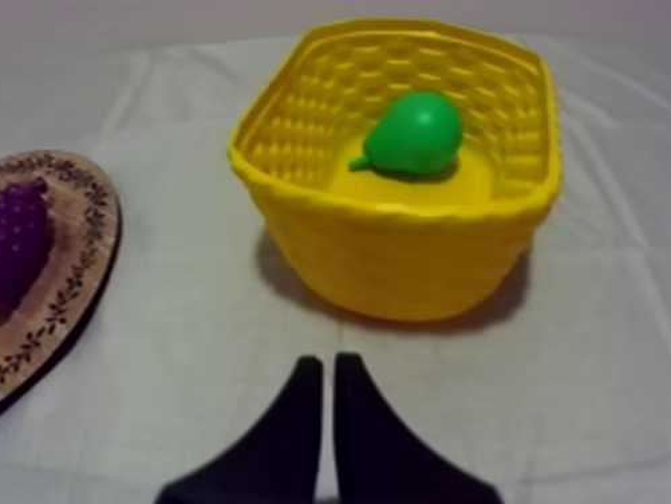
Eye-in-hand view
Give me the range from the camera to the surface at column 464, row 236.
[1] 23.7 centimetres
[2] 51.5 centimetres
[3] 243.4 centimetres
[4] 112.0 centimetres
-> 1
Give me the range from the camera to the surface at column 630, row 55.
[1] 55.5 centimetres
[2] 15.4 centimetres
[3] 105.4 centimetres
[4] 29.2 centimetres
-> 1
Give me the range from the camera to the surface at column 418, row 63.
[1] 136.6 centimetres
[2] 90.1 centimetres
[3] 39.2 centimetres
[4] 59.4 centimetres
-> 3
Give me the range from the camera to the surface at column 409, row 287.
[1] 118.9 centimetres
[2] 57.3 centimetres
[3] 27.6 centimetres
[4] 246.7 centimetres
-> 3
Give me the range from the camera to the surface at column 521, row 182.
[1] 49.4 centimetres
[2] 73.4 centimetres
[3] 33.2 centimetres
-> 3
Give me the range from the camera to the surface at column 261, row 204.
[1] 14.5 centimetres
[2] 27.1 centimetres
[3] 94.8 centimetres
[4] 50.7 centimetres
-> 2
